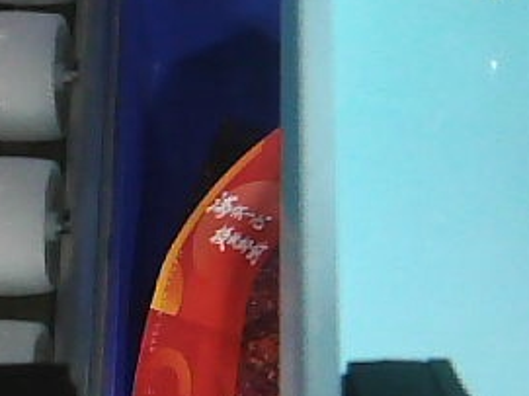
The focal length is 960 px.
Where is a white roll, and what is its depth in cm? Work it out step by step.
Location: (0, 201)
Edges: (0, 158), (0, 295)
Size in pixels = 295 - 158 = 137 px
Actual size ≈ 3.6 cm
Distance = focal length × actual size / size in pixels = 960 × 3.6 / 137 = 25.2 cm
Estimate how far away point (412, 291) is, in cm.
22.4
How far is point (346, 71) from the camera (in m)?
0.242
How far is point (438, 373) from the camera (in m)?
0.101
